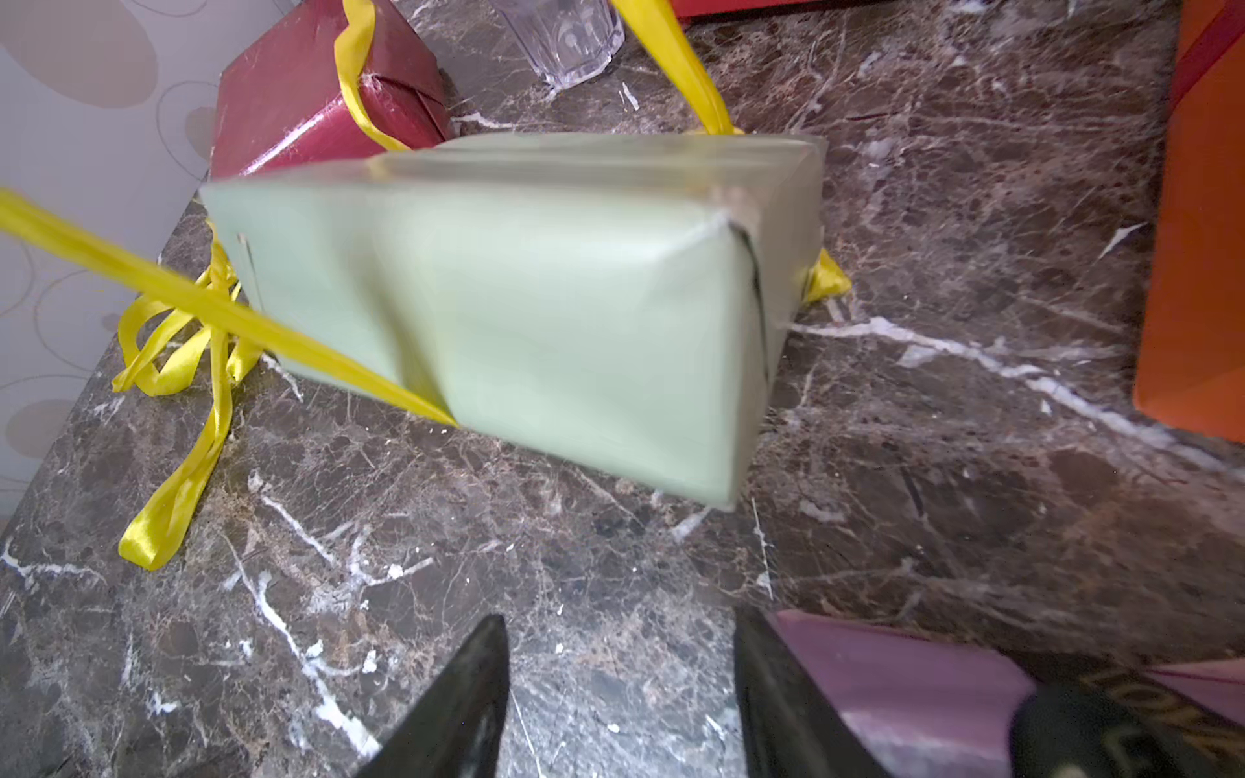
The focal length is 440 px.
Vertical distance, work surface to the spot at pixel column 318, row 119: 7.5 cm.
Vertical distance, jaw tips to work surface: 8.7 cm.
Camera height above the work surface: 18.7 cm.
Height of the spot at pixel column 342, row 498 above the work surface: 0.0 cm.
